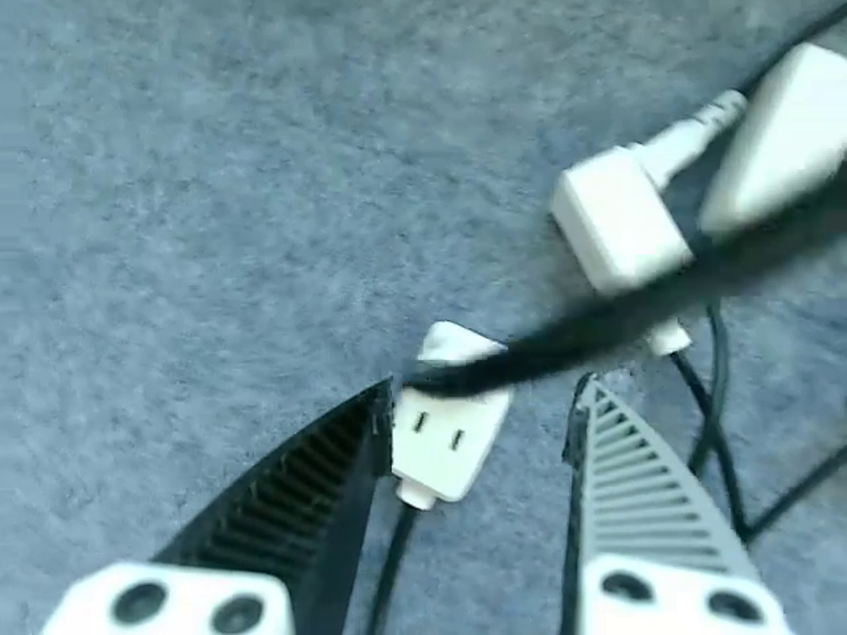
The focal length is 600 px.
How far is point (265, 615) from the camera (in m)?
0.07
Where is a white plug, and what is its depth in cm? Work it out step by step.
Position in the image: (789, 144)
Endpoints: (752, 219), (834, 53)
Apparent span = √((834 − 752)² + (219 − 53)²) = 185 px
True span ≈ 4.6 cm
Distance from the camera = focal length × true span ÷ apparent span = 600 × 4.6 ÷ 185 = 14.9 cm
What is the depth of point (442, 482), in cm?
17.0
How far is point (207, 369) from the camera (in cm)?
21.0
